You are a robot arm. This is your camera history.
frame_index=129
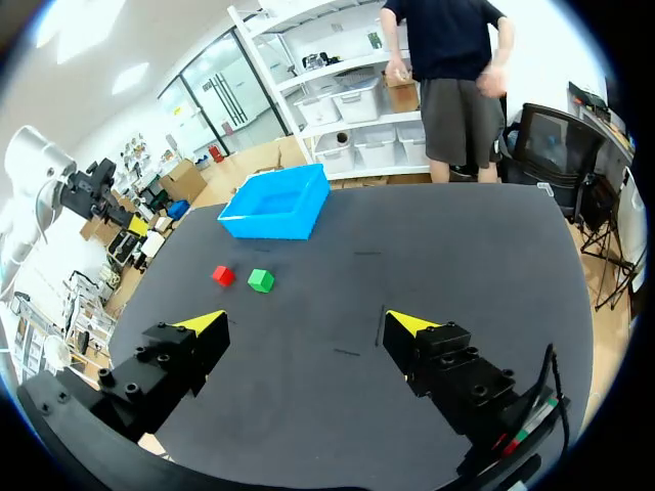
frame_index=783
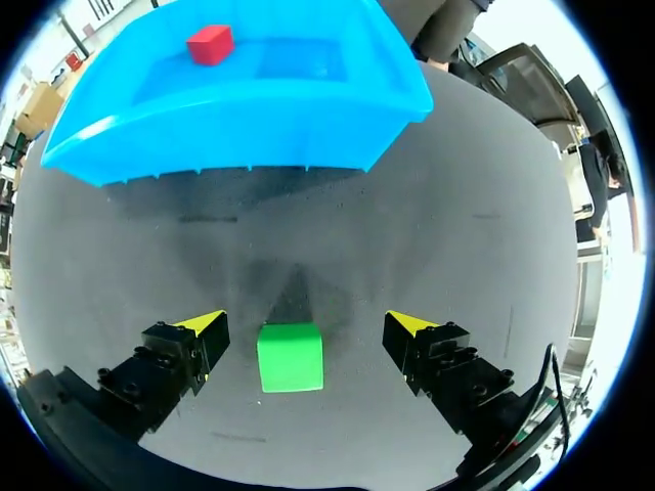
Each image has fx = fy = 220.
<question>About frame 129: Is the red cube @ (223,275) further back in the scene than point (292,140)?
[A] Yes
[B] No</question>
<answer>[B]</answer>
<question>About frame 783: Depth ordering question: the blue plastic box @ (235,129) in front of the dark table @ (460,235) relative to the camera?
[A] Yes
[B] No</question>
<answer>[A]</answer>
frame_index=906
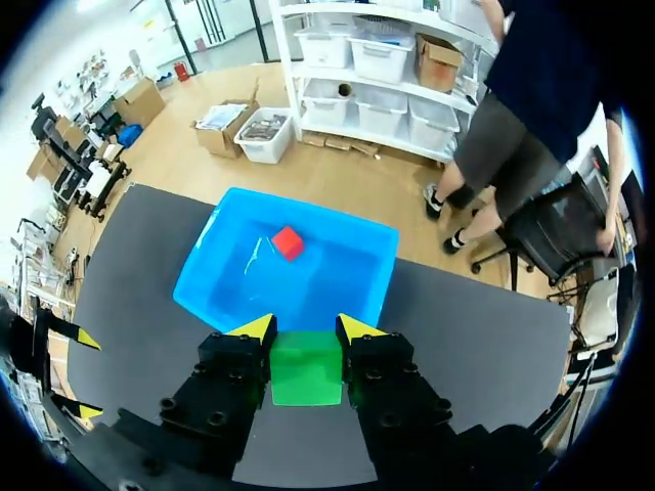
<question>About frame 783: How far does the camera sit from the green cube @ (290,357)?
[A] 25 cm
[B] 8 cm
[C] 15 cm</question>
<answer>[B]</answer>
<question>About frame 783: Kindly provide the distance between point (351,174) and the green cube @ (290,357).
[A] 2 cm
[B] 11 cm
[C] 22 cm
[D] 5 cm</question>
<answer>[B]</answer>
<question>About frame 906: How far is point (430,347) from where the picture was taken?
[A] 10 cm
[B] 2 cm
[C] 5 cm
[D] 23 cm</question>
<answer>[D]</answer>
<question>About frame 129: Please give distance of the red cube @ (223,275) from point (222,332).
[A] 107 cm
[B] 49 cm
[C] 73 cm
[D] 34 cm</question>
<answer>[D]</answer>
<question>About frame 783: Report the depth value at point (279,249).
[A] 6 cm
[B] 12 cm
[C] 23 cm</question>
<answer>[B]</answer>
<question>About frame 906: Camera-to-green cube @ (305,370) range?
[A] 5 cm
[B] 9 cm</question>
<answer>[B]</answer>
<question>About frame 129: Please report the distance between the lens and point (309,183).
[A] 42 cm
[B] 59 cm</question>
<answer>[A]</answer>
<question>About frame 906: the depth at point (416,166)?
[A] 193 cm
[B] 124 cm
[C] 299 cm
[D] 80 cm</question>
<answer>[B]</answer>
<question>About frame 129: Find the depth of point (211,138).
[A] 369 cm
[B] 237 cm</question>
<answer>[A]</answer>
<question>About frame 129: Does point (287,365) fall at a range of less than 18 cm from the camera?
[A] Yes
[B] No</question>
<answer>[B]</answer>
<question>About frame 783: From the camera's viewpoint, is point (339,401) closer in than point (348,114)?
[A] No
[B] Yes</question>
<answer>[A]</answer>
